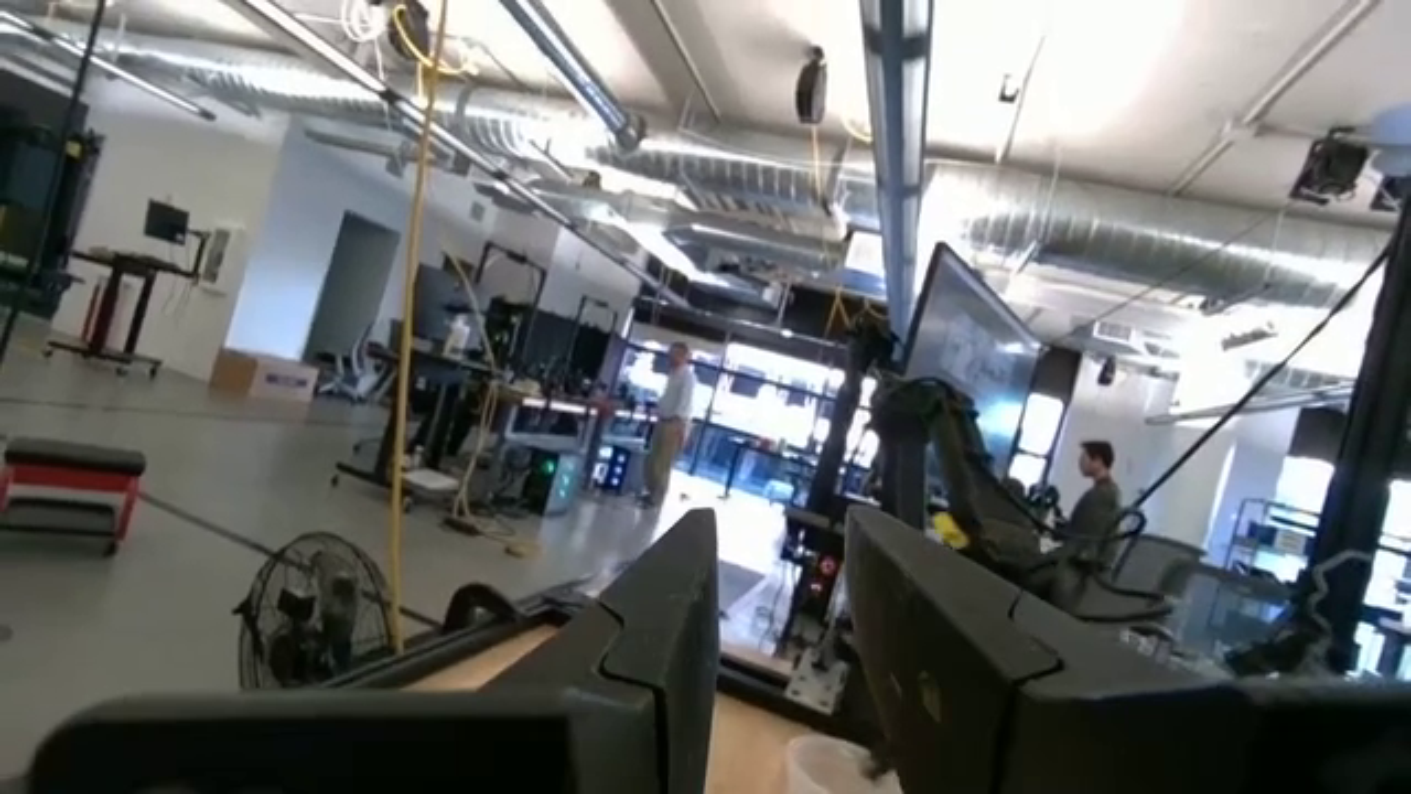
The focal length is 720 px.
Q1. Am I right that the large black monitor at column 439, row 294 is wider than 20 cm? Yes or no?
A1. yes

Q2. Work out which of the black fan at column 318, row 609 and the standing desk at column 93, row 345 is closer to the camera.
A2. the black fan

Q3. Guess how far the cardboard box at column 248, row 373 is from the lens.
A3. 557.4 cm

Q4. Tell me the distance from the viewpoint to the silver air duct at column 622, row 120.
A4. 410.1 cm

